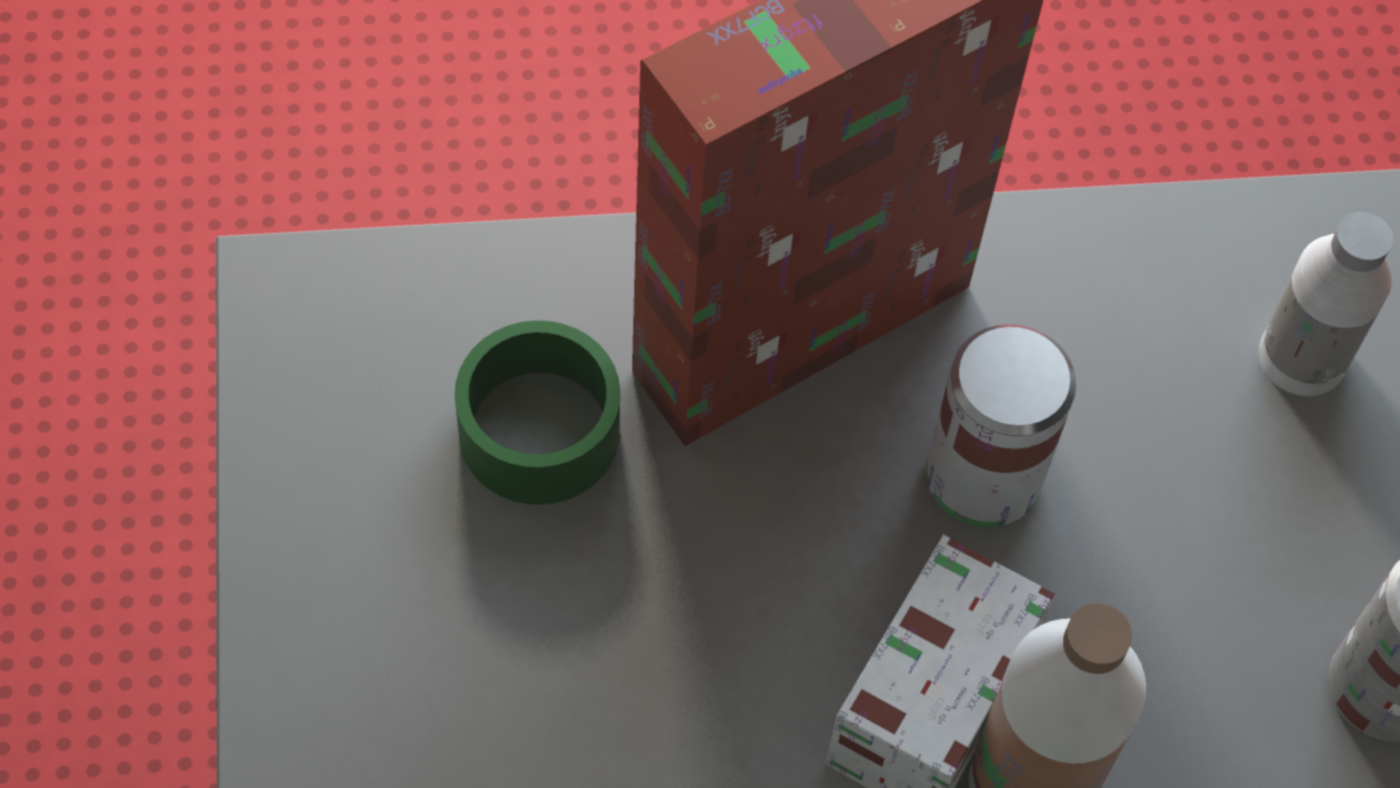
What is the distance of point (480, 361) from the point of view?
4.611ft

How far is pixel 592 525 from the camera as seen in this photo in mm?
1412

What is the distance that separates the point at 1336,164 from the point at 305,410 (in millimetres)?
1202

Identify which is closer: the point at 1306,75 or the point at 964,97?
the point at 964,97

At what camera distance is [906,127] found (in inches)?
49.98

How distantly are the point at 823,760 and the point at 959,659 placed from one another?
103 millimetres

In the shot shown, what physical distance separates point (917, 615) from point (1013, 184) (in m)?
1.032

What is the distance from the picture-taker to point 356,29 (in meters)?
2.338

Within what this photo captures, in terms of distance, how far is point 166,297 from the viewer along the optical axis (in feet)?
7.216

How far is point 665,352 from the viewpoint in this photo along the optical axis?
137.9cm

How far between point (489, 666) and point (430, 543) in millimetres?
80

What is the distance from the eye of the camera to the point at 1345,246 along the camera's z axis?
1355mm

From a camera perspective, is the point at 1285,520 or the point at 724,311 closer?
the point at 724,311

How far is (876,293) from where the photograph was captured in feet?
4.653

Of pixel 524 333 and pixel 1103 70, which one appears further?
pixel 1103 70

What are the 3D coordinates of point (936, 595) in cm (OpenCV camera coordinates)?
(12.3, 10.5, 131.9)

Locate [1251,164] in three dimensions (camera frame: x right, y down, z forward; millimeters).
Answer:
(500, -208, 2305)

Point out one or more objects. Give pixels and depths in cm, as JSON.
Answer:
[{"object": "bottle", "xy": [1328, 306], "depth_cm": 138.3}]
